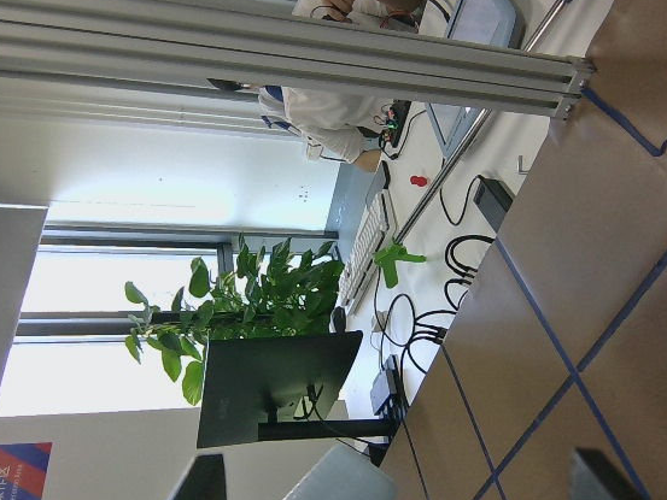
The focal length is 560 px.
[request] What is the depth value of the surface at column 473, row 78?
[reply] approximately 583 mm
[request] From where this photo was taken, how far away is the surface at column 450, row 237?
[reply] approximately 1097 mm
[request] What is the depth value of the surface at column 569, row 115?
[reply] approximately 644 mm
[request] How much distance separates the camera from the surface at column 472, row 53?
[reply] approximately 571 mm
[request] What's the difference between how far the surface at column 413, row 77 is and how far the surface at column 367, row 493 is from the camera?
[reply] approximately 182 mm
